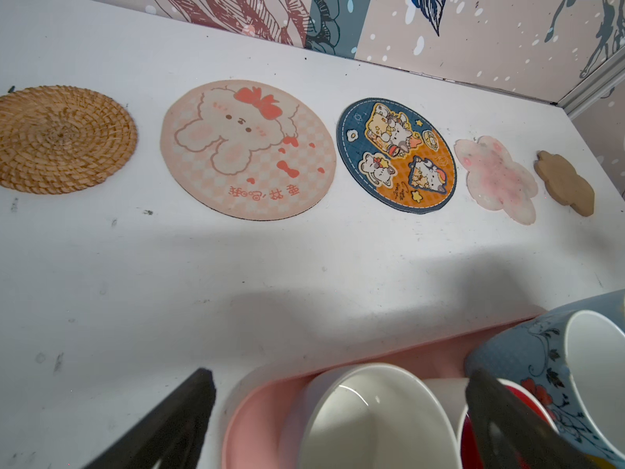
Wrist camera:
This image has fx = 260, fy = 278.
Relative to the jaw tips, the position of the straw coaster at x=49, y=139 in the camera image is higher.
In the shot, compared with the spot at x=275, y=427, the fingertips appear higher.
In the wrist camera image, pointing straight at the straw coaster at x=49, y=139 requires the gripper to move up.
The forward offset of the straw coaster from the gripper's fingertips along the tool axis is 163 millimetres.
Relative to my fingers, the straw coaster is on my left.
